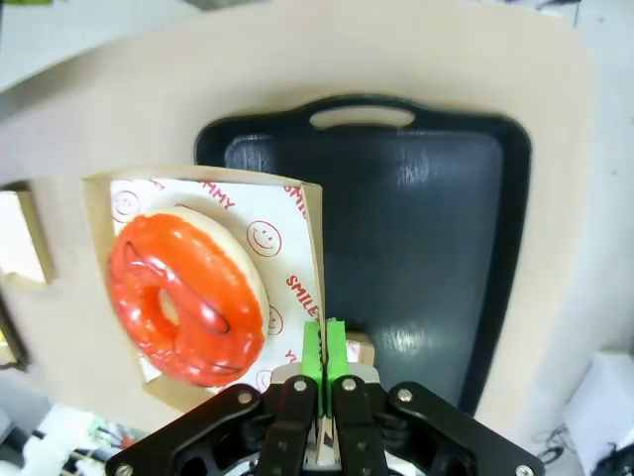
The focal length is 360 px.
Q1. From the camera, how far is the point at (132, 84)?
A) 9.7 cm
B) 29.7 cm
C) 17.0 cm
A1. B) 29.7 cm

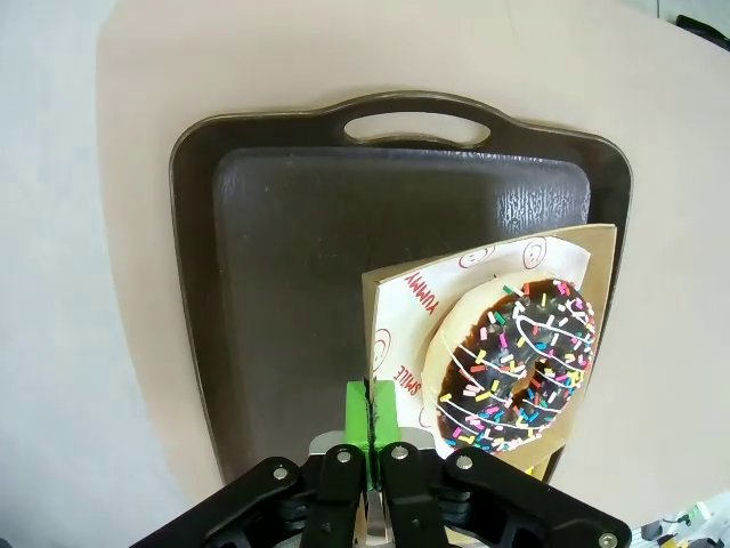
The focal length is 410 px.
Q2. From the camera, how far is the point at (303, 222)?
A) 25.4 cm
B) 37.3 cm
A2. A) 25.4 cm

